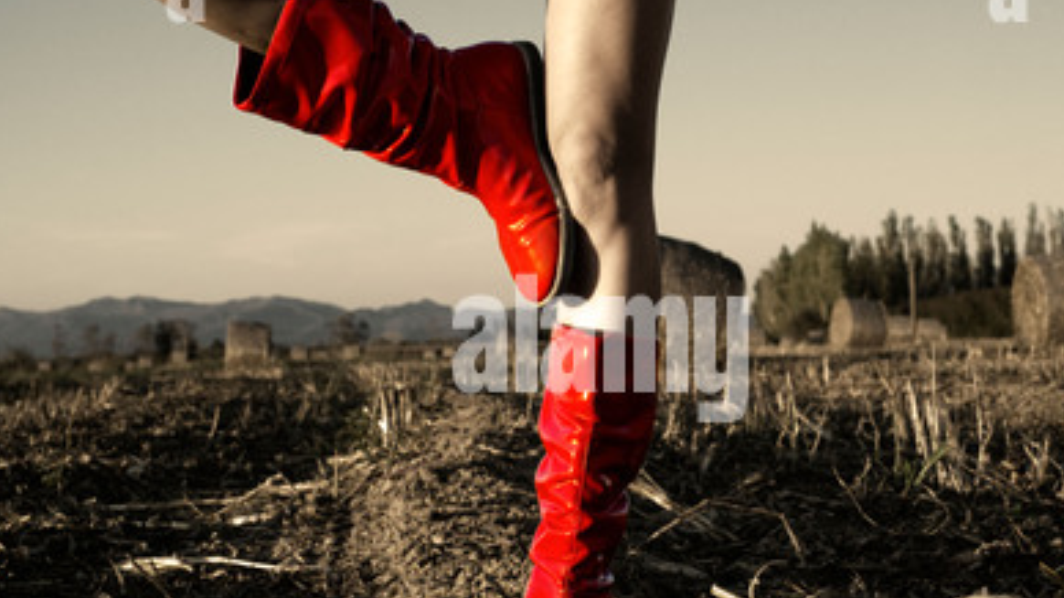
Determine whether the red rubber boot near [420, 111] is narrower than 30 centimetres. Yes
Kindly provide the distance between the boot sole near [549, 165] and the red rubber boot near [420, 111]. (in cm) About 13 centimetres
larger object among the boot sole near [549, 165] and the red rubber boot near [420, 111]? The red rubber boot
Where along the depth axis is the boot sole near [549, 165], counting from the camera? (in cm) About 147 centimetres
